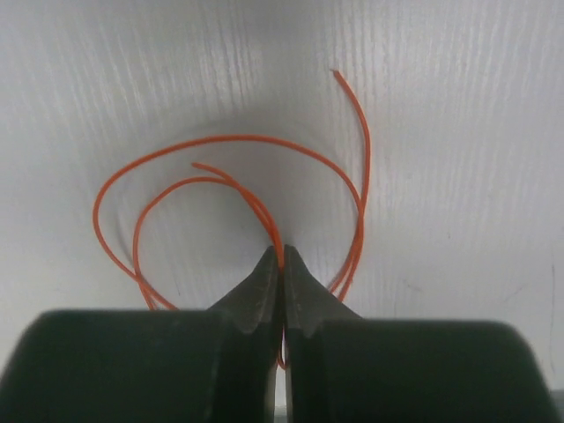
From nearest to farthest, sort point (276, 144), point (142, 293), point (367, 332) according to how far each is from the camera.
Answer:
1. point (367, 332)
2. point (276, 144)
3. point (142, 293)

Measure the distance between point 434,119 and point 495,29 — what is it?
3.6 centimetres

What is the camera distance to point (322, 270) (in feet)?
0.544

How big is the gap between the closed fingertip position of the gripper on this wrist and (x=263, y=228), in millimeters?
14

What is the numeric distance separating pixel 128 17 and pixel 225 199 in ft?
0.250

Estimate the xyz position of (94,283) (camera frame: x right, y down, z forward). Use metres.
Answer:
(-0.095, 0.037, 0.170)

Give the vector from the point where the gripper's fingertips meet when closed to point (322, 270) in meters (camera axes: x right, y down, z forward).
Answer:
(0.019, 0.012, 0.016)

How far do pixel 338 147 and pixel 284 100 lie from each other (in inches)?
1.13

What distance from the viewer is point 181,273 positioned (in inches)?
6.60

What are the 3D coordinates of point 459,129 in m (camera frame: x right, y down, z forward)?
(0.069, -0.032, 0.138)

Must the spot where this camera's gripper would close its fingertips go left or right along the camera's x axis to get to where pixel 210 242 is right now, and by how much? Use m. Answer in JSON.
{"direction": "left", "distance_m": 0.034}

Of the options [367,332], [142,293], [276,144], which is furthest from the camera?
[142,293]

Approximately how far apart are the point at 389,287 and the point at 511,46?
0.366 feet

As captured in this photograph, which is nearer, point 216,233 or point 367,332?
point 367,332

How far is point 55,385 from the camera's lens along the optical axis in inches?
1.19

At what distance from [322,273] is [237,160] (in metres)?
0.067

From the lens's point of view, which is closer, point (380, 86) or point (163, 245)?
point (380, 86)

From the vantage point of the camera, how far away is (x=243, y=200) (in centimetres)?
15.1

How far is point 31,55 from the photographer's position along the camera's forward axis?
0.128 meters

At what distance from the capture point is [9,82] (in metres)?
0.132

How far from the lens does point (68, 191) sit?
0.150m

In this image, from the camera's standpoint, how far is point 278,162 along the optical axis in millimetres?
144

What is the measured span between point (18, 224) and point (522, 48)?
0.724ft

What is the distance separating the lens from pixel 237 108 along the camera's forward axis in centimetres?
13.6

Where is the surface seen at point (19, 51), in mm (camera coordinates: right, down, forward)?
(-99, -58, 128)

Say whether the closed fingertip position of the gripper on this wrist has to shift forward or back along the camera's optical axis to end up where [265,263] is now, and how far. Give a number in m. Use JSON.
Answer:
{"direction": "back", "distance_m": 0.031}

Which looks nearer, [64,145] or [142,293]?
[64,145]
